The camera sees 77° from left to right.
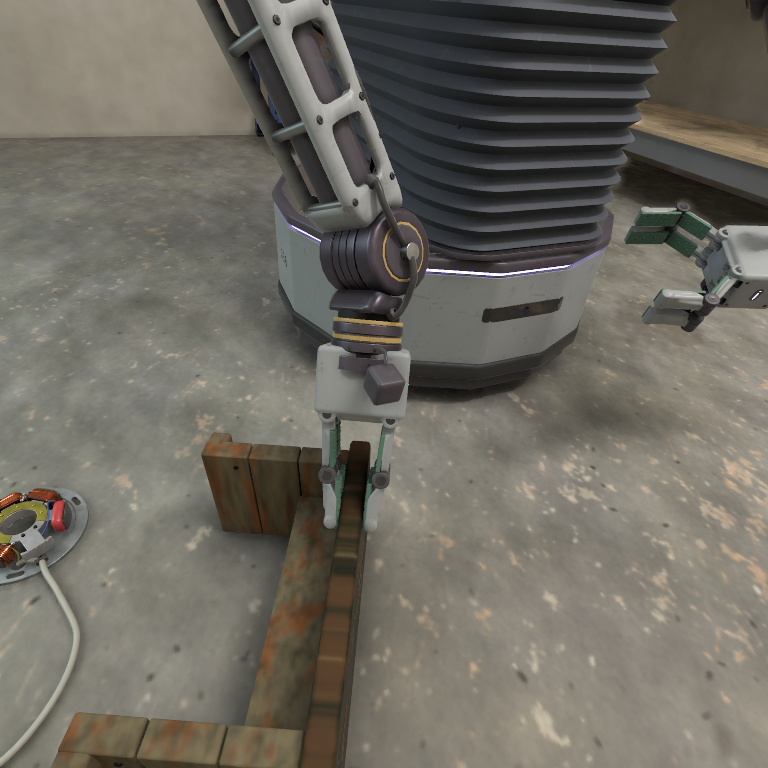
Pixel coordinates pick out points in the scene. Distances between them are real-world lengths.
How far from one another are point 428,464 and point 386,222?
397 mm

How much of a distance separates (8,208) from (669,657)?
1.756 m

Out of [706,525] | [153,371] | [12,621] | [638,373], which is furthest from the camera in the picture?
[638,373]

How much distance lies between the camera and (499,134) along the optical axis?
0.541 meters

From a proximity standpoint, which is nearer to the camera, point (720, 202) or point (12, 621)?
point (12, 621)

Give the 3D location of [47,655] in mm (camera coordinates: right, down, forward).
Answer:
(-325, 263, 464)

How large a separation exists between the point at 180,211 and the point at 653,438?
1.340 metres

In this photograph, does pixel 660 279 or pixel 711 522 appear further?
pixel 660 279

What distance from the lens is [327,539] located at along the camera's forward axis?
48.7 centimetres

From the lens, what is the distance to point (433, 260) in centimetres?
62.9

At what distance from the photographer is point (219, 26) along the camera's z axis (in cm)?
33.1

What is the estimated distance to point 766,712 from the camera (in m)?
0.466

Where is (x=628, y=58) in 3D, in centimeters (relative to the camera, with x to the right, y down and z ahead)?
(27.8, -37.0, 54.5)

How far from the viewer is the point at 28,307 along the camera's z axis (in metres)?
0.944

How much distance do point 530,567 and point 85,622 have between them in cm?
48.7

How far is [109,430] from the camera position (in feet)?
2.298

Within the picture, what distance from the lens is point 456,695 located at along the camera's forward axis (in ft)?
1.508

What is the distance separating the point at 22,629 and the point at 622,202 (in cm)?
199.3

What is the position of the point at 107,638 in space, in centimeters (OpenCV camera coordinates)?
(-27.6, 25.4, 47.9)

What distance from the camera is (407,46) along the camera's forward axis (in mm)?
571

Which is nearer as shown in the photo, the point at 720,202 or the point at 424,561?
the point at 424,561

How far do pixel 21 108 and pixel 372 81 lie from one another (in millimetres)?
1928

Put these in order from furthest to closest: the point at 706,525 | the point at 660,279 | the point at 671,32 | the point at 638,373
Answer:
1. the point at 671,32
2. the point at 660,279
3. the point at 638,373
4. the point at 706,525
